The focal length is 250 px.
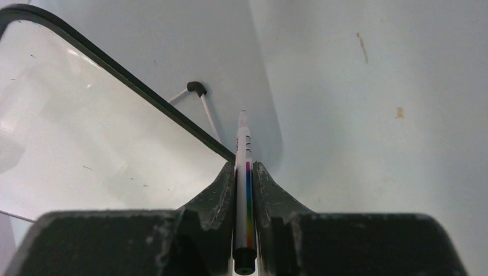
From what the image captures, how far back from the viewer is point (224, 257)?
7.6cm

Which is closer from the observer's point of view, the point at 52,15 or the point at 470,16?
the point at 52,15

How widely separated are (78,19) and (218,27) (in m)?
0.28

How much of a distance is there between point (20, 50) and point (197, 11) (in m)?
0.18

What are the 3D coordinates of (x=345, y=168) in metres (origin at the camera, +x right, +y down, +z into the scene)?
(0.083, 0.024, 0.206)

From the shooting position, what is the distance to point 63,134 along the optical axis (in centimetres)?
17.3

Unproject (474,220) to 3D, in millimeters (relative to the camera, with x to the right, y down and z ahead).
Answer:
(156, 56, 167)

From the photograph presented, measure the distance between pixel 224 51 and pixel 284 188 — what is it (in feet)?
0.49

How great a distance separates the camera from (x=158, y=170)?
196mm

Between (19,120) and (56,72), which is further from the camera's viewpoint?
(19,120)

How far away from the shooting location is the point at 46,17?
4.48 inches

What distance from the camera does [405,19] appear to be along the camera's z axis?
0.17 meters

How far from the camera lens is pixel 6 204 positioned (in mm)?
251

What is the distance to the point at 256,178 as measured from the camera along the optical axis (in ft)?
0.37

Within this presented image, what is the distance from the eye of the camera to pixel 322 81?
0.685 feet

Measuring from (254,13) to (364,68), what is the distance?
114 mm

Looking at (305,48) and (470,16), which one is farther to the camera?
(305,48)
